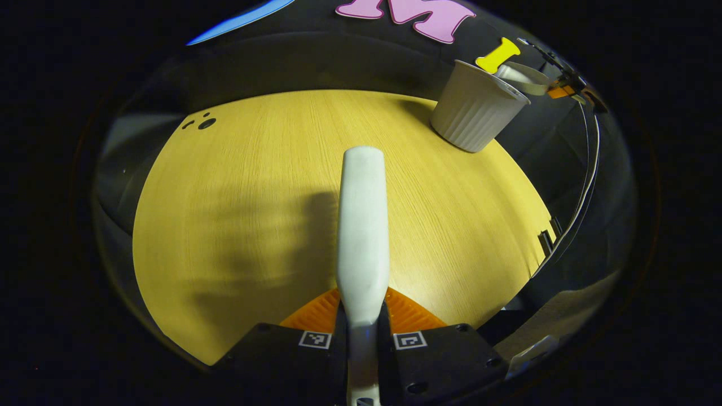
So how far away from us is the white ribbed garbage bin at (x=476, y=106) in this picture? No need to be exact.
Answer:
About 206 millimetres
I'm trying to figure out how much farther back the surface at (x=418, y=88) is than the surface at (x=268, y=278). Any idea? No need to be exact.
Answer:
About 222 millimetres
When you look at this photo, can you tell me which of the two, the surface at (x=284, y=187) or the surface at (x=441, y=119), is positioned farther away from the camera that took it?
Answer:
The surface at (x=441, y=119)
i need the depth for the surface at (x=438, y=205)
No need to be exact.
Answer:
About 212 millimetres
